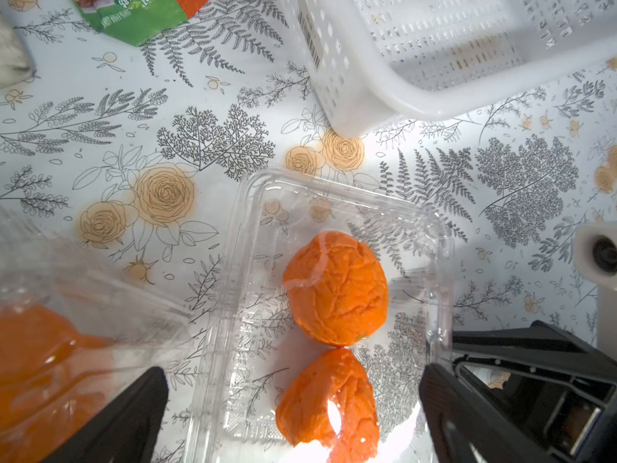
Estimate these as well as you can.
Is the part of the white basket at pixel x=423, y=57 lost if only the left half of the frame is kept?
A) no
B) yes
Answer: B) yes
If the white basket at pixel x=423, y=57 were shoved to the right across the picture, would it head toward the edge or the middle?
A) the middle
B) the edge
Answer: B) the edge
